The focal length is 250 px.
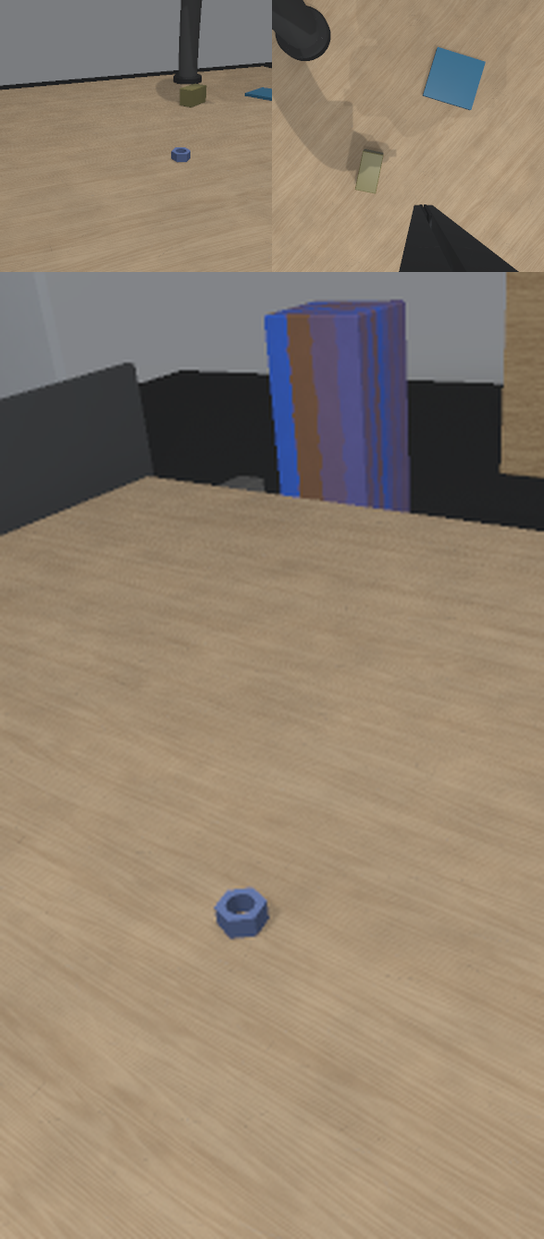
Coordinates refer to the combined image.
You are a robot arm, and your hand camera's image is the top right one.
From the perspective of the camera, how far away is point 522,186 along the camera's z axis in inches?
18.35

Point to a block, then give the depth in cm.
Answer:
(369, 171), 39.3 cm

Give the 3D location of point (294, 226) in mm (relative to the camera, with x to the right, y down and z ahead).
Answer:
(-198, 159, 425)

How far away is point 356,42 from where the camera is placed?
1.400 ft

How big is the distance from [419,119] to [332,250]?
0.908 ft

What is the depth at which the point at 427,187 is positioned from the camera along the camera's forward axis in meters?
0.45

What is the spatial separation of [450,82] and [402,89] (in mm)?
84

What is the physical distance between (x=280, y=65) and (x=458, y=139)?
0.34 metres

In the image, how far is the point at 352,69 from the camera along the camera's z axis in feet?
1.40

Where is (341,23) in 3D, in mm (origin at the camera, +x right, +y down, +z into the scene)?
(-116, -198, 423)

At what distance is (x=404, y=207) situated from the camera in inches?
17.49

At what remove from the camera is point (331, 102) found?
16.74 inches

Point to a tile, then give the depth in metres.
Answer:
[453, 79], 0.439 metres

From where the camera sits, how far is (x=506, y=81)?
1.501 feet

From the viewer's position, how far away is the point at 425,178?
44.7 centimetres
